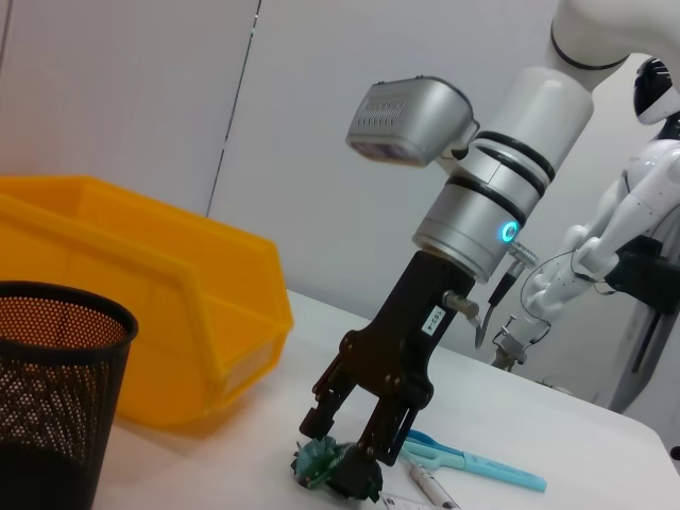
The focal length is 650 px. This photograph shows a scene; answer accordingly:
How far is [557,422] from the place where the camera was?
0.66m

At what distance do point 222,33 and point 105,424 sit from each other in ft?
1.90

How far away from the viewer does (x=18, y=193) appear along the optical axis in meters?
0.48

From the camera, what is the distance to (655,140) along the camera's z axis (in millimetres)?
1877

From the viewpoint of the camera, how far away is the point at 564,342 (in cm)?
242.0

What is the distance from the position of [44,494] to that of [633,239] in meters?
1.81

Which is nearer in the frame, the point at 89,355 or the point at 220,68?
the point at 89,355

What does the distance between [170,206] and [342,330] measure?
281 millimetres

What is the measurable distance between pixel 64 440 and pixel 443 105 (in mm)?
262

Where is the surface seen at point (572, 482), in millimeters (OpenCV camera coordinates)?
(195, 185, 536)

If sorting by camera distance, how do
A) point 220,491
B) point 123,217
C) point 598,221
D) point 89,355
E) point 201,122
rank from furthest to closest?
1. point 598,221
2. point 201,122
3. point 123,217
4. point 220,491
5. point 89,355

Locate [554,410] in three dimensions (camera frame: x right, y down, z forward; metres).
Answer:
(0.234, 0.162, 0.694)

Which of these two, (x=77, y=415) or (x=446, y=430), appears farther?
(x=446, y=430)

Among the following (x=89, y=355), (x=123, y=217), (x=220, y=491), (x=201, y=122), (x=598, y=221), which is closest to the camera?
(x=89, y=355)

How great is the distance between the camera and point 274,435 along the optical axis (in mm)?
468

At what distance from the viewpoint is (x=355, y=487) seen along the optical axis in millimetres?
398

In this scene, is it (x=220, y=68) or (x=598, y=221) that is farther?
(x=598, y=221)

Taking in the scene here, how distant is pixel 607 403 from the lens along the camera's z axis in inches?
80.24

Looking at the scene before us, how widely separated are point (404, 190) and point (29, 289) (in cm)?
55.4

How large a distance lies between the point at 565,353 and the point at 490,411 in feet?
6.33

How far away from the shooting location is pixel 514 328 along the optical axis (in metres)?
1.96

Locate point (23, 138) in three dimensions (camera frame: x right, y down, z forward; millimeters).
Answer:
(-242, -94, 511)

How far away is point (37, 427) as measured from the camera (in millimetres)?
286
